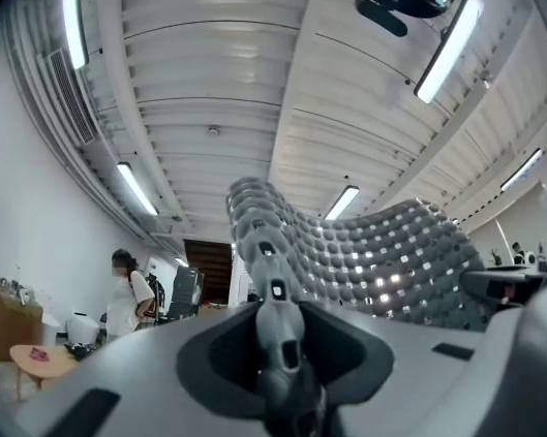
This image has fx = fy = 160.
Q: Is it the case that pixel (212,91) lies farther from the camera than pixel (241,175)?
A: no
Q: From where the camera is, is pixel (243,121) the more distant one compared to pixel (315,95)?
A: yes
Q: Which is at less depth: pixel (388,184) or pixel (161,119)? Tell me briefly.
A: Checking pixel (388,184) against pixel (161,119), the one with less depth is pixel (161,119).
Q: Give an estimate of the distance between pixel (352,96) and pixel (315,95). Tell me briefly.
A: The distance separating pixel (352,96) and pixel (315,95) is roughly 0.35m.
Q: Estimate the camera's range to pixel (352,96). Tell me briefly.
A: Seen from the camera, pixel (352,96) lies at a depth of 1.16m.
